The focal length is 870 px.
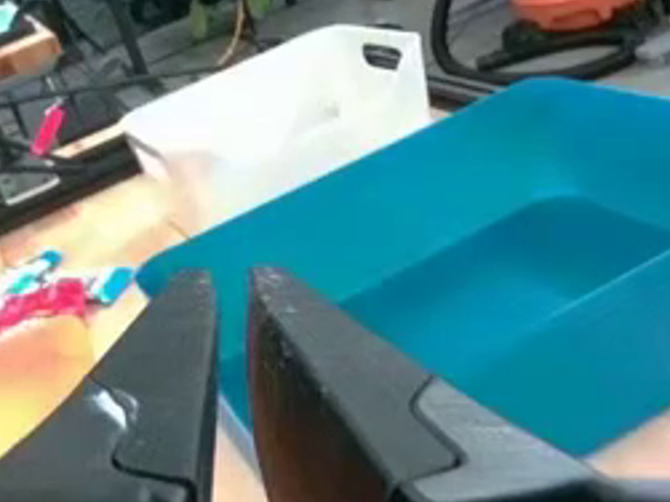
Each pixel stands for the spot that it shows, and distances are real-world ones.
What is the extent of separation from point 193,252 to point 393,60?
0.800 feet

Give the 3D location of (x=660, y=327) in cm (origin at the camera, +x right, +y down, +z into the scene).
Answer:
(11.2, 2.6, 33.8)

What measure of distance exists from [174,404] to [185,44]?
3.695 m

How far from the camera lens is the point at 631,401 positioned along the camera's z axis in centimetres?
34.7

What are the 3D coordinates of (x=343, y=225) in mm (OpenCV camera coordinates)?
(2, -14, 472)

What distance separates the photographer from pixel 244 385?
0.405 meters

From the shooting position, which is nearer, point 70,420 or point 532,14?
point 70,420

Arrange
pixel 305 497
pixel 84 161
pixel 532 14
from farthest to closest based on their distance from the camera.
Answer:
1. pixel 532 14
2. pixel 84 161
3. pixel 305 497

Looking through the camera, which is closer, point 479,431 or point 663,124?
point 479,431

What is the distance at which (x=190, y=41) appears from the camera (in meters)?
3.614

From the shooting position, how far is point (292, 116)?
689mm

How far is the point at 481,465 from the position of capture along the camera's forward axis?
6.5cm

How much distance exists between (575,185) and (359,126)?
14.4 centimetres

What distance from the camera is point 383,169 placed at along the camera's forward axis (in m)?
0.475

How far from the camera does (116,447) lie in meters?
0.062

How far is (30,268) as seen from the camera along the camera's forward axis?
0.585m

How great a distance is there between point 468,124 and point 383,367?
422mm

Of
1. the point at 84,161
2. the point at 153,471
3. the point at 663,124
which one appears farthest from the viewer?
the point at 84,161

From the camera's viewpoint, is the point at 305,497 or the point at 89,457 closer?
the point at 89,457

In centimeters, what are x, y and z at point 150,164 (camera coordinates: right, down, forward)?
(-12.9, -6.0, 59.4)

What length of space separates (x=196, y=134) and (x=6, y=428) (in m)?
0.299

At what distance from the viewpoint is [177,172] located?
54.5 cm

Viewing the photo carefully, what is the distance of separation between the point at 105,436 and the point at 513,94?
1.501 ft
